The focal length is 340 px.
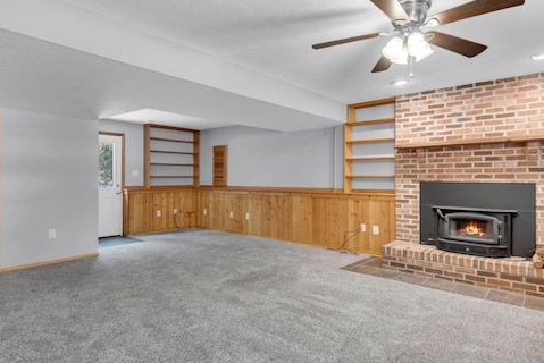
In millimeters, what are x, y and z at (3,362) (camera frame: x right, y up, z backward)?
(-1666, -1131, -2233)

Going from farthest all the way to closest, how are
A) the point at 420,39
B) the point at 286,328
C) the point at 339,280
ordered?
the point at 339,280 > the point at 286,328 > the point at 420,39

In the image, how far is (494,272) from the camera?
3.47 m

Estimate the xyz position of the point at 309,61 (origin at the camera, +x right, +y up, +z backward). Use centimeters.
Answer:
(38, 119, -332)

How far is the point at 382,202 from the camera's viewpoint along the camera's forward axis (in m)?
4.97

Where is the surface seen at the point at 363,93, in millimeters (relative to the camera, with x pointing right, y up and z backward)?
(1279, 1217, -4553)

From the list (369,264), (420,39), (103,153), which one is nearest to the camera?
(420,39)

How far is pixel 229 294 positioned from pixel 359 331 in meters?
1.40

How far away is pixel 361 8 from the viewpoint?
227cm

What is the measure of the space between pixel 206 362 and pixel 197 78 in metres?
2.33

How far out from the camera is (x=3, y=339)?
2.55 meters

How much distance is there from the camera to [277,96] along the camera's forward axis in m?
4.01

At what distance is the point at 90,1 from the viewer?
231 centimetres

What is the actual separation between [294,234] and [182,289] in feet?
9.62

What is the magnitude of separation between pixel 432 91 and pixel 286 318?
11.4ft

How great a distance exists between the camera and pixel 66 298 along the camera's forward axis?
11.1 ft

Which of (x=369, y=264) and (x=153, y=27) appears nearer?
(x=153, y=27)

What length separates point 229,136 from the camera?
772 centimetres

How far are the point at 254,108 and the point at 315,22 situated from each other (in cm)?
186

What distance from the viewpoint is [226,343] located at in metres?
2.40

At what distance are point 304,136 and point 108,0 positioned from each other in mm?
4233

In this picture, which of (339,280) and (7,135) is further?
(7,135)
